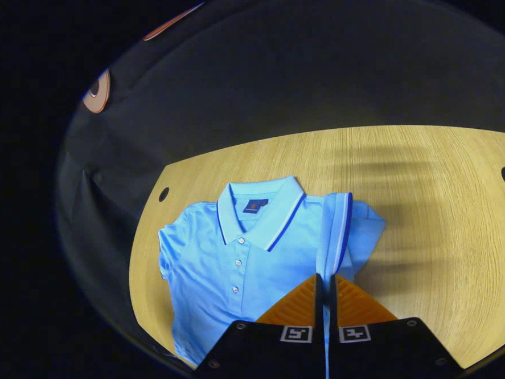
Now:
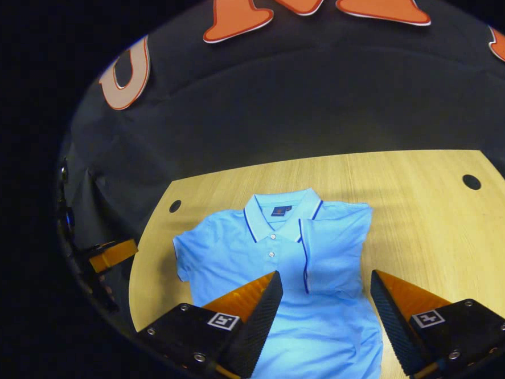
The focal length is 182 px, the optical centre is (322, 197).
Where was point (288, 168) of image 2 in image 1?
[274, 148]
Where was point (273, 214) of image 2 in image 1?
[246, 209]
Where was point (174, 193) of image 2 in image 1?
[165, 179]
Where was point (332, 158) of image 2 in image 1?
[329, 132]
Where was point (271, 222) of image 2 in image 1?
[242, 220]
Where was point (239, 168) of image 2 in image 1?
[225, 149]
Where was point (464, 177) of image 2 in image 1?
[504, 170]
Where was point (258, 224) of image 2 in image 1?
[229, 222]
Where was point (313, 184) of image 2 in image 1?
[298, 170]
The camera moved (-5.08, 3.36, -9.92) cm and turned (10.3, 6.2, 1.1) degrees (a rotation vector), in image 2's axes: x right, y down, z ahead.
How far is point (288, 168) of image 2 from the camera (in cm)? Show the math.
Match in image 1: (274, 148)
Lens distortion: too large to triangulate
Depth by eye ≈ 44.9 cm
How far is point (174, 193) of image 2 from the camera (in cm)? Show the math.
Match in image 1: (165, 179)
Lens distortion: too large to triangulate
Depth by eye ≈ 47.7 cm
